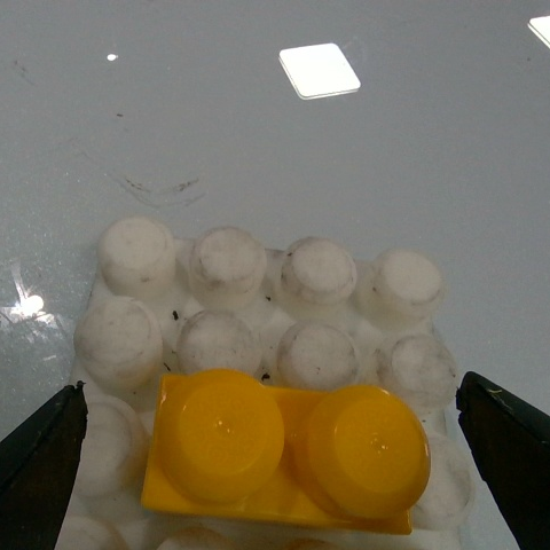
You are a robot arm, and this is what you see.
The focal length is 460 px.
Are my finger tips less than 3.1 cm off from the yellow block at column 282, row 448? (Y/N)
Y
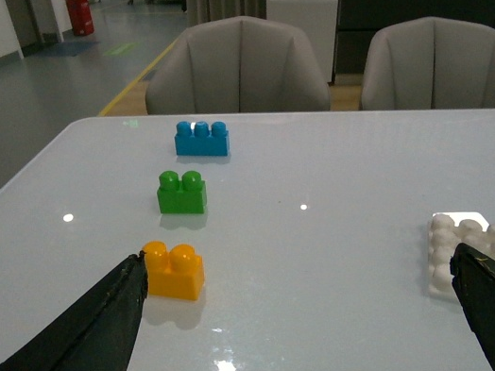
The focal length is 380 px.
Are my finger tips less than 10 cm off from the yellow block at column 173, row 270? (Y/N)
N
